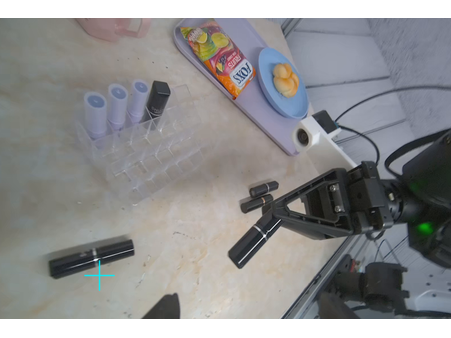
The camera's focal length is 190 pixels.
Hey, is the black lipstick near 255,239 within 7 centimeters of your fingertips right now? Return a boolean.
False
